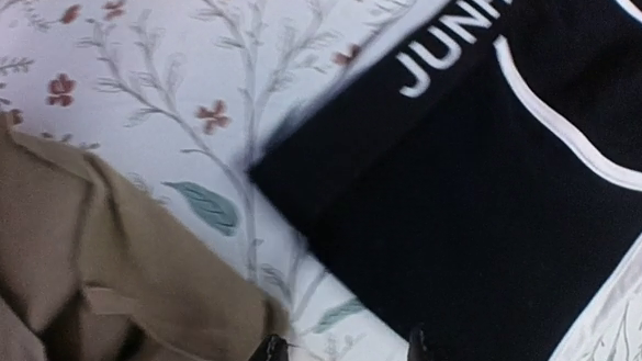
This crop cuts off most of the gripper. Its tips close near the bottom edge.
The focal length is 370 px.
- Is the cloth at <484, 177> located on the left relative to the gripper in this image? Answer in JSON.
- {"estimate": false}
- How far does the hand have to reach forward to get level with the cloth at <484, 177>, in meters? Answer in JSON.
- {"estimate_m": 0.076}
